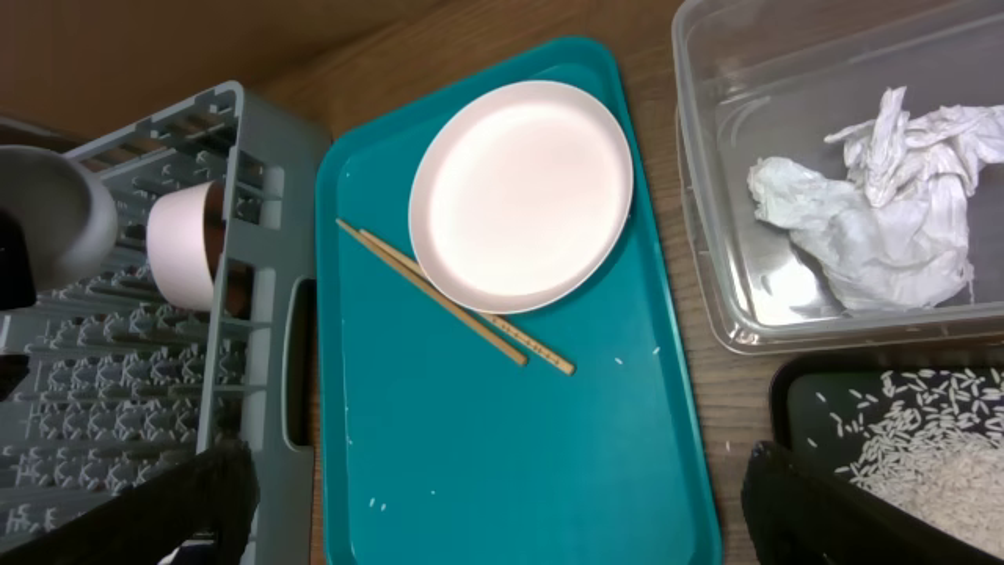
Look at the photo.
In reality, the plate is 186 mm wide.
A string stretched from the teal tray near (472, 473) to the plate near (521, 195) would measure 216 mm.
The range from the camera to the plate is 406 mm.
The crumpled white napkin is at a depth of 268 mm.
